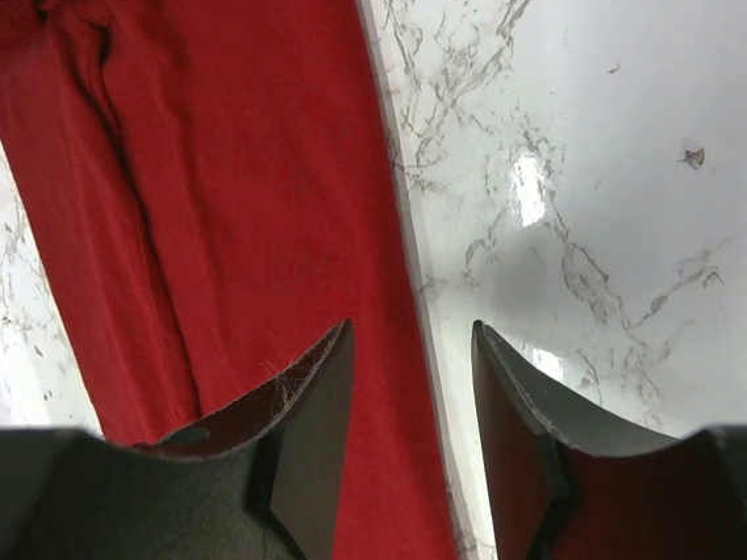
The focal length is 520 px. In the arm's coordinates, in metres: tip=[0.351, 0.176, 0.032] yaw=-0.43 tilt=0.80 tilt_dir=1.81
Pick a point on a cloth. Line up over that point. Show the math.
Cloth: at (191, 125)
Spot straight below the gripper: (446, 315)
Offset right in the image: about -0.106 m
Offset up in the image: about 0.059 m
Image right, in the arm's axes = (cos(yaw), sin(yaw)) = (cos(-0.43), sin(-0.43)) = (0.909, -0.417)
Image up, in the arm's axes = (-sin(yaw), cos(yaw)) = (0.417, 0.909)
Move = offset right * image right + offset up * image up = -0.106 * (0.909, -0.417) + 0.059 * (0.417, 0.909) = (-0.072, 0.098) m
New position = tip + move = (0.351, 0.176) + (-0.072, 0.098) = (0.279, 0.274) m
Length of the move = sqrt((-0.072)^2 + 0.098^2) = 0.122 m
Lined up to begin with (within 0.02 m)? 0.122 >= 0.02, so no
